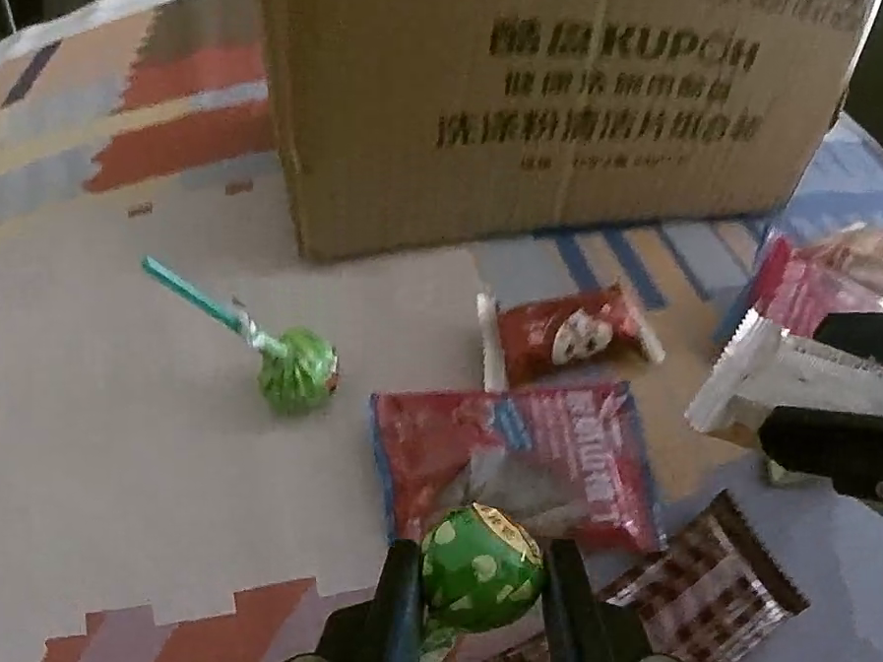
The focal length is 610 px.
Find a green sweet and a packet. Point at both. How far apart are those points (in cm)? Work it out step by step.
Green sweet: at (300, 363), depth ~ 17.4 cm
Packet: at (579, 438), depth ~ 17.2 cm
Difference across the image ~ 8.5 cm
Depth difference = 17.4 - 17.2 = 0.2 cm
Straight-line distance = sqrt(difference across the image**2 + depth difference**2) = sqrt(8.5**2 + 0.2**2) = 8.5 cm
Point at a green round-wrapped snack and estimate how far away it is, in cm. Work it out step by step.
Pixel: (480, 559)
Edge pixels: (477, 503), (490, 629)
Apparent size = sqrt((490 - 477)**2 + (629 - 503)**2) = 127 px
Actual size ~ 2.4 cm
Depth = focal length * actual size / apparent size = 610 * 2.4 / 127 = 11.5 cm
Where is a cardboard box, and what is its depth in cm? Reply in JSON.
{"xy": [508, 38], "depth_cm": 16.0}
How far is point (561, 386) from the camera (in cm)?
18.2
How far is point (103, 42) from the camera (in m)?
0.36
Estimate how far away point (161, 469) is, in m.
0.17
